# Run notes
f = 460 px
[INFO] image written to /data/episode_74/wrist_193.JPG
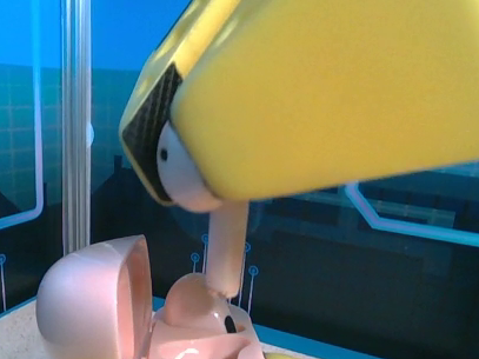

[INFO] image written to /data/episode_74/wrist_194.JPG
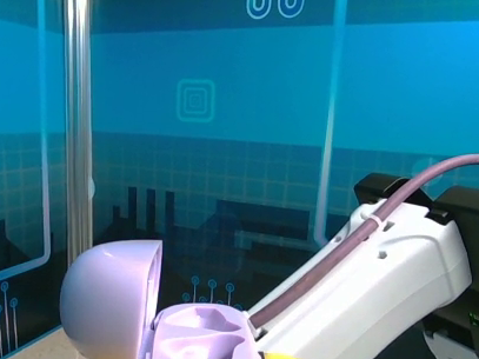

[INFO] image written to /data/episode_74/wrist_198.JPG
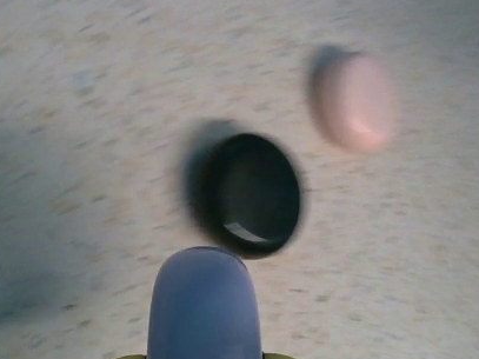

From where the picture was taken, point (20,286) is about 13.2 cm away.
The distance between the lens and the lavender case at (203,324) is 7.1 cm.
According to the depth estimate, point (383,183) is 25.4 cm from the camera.
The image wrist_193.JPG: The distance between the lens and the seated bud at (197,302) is 8.5 cm.
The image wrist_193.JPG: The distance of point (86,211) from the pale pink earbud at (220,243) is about 83.7 cm.
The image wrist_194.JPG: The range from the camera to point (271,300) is 24.5 cm.
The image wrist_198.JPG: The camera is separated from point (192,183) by 17.8 cm.
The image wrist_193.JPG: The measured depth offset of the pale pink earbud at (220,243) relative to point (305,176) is 2.9 cm.
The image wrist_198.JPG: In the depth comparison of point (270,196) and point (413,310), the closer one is point (270,196).
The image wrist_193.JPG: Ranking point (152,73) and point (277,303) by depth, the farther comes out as point (277,303).
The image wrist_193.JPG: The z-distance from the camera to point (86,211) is 86.5 cm.
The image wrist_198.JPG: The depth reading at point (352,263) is 22.7 cm.
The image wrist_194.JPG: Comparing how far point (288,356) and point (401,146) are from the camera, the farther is point (401,146).
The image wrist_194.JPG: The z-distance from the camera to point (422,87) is 71.2 cm.
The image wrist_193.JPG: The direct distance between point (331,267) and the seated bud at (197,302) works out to 67.3 cm.
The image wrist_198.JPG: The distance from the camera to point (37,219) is 13.9 cm.
